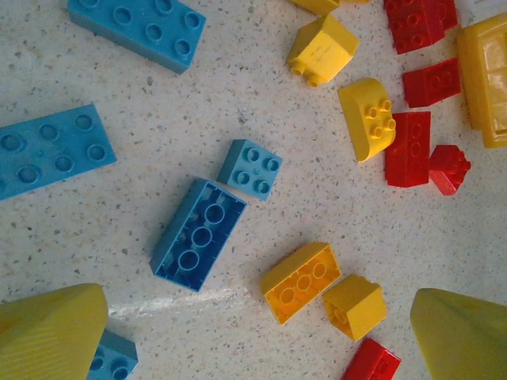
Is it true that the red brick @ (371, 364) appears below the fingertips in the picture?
yes
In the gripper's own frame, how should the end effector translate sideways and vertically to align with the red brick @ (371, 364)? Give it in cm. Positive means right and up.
[10.4, -19.6]
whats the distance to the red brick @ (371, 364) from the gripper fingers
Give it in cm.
24.8
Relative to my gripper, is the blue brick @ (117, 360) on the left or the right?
left
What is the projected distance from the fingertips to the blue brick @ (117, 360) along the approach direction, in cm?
4.4
